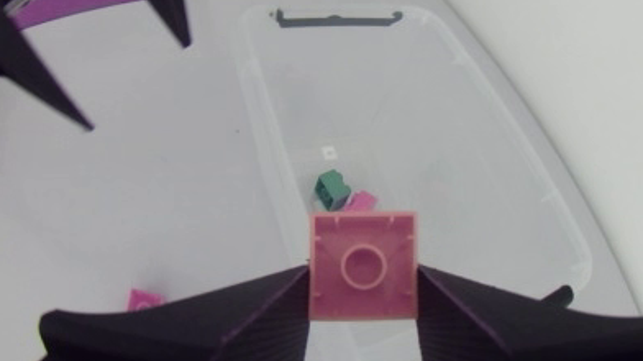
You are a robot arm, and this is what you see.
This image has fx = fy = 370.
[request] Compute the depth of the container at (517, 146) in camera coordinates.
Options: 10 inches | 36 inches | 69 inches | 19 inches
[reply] 10 inches
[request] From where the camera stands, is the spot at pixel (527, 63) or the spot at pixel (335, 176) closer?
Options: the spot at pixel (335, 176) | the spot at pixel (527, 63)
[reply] the spot at pixel (335, 176)
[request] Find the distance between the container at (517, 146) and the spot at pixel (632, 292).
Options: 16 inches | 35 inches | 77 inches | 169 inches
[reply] 16 inches
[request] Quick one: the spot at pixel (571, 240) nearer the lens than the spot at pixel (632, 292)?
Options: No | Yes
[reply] Yes
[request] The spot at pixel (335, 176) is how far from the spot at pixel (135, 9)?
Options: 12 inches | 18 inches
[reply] 18 inches
